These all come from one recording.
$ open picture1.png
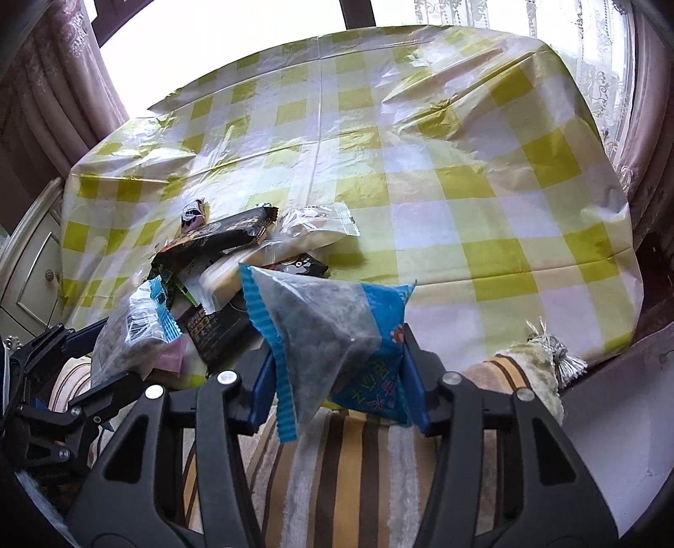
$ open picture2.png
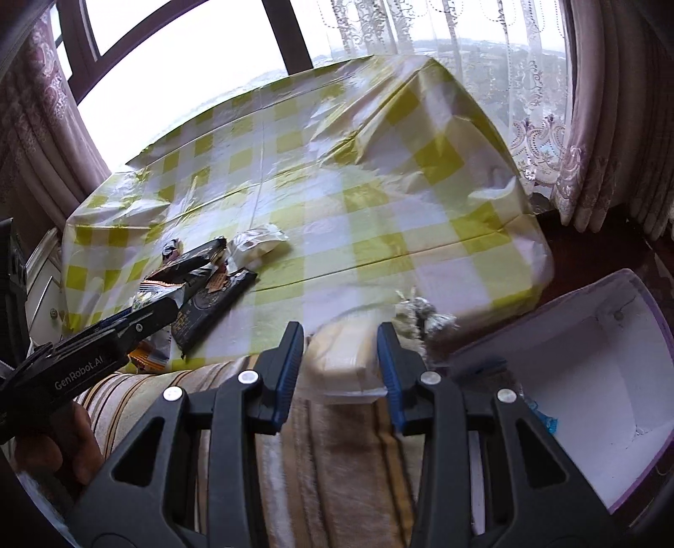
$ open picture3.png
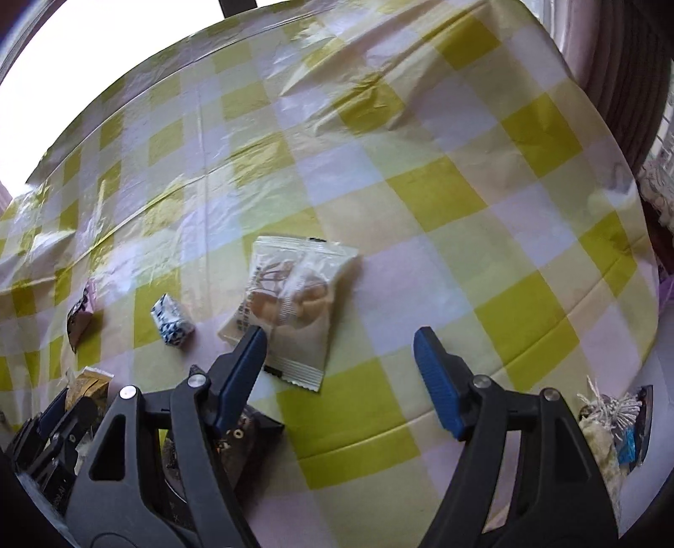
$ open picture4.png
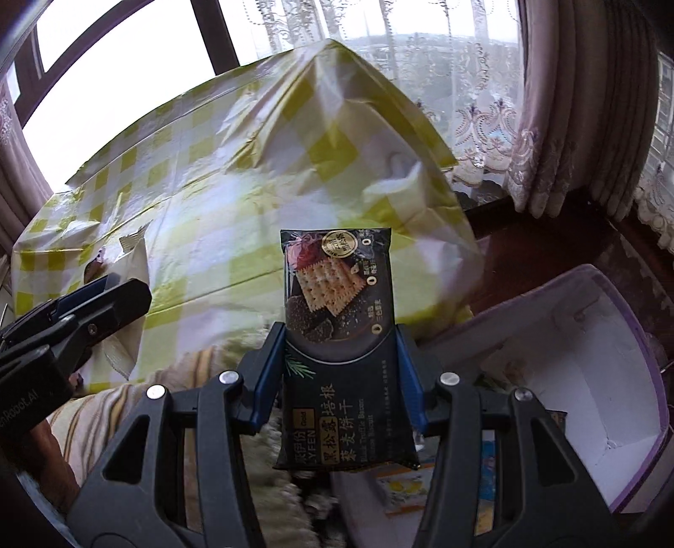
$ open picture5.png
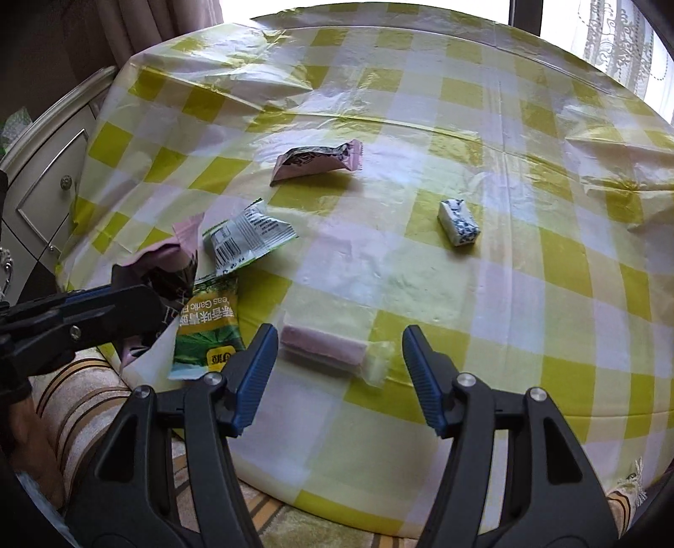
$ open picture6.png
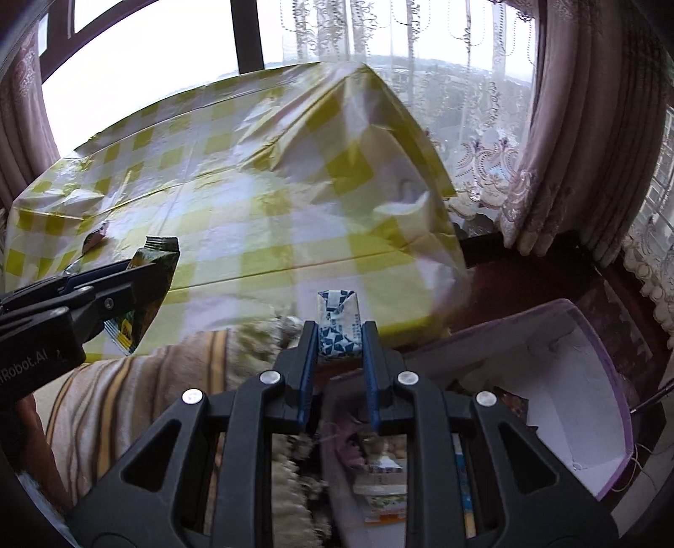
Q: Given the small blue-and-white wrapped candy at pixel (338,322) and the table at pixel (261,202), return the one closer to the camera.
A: The small blue-and-white wrapped candy
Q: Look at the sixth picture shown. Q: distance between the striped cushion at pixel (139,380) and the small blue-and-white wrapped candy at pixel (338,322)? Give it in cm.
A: About 13.6 cm
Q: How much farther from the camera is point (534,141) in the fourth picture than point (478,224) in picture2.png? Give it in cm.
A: 40.4 cm
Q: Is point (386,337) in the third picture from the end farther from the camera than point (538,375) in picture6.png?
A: Nope
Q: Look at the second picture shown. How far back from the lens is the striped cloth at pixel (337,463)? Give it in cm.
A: About 10.3 cm
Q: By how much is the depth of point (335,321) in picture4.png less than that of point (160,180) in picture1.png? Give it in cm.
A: 28.2 cm
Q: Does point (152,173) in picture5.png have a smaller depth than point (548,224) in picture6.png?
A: Yep
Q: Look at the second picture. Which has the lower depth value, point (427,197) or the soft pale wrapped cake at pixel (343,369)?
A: The soft pale wrapped cake at pixel (343,369)
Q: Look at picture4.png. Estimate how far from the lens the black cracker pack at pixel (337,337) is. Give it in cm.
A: About 10.8 cm
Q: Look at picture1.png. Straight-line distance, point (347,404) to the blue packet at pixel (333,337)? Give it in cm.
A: About 3.5 cm
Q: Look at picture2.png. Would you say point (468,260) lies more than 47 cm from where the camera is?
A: Nope
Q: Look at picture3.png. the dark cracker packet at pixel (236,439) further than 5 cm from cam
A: Yep
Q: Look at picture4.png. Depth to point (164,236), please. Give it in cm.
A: About 30.0 cm
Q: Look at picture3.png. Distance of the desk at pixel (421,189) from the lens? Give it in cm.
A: About 17.1 cm
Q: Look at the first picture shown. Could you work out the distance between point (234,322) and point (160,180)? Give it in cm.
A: About 39.8 cm
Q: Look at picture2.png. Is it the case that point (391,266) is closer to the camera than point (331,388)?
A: Nope
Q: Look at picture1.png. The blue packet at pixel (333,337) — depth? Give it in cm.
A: About 9.4 cm
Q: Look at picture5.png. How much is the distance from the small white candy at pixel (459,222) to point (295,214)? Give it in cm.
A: About 12.0 cm
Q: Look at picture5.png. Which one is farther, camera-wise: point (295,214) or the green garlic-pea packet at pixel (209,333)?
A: Point (295,214)
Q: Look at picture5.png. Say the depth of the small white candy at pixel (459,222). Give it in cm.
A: About 15.9 cm
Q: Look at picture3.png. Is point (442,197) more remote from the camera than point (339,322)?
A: Yep
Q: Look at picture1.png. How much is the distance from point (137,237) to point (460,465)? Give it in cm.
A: About 47.6 cm
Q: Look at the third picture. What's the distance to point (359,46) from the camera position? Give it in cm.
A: About 19.5 cm
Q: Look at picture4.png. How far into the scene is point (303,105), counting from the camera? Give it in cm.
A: About 28.8 cm
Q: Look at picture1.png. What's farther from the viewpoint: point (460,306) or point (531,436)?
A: Point (460,306)
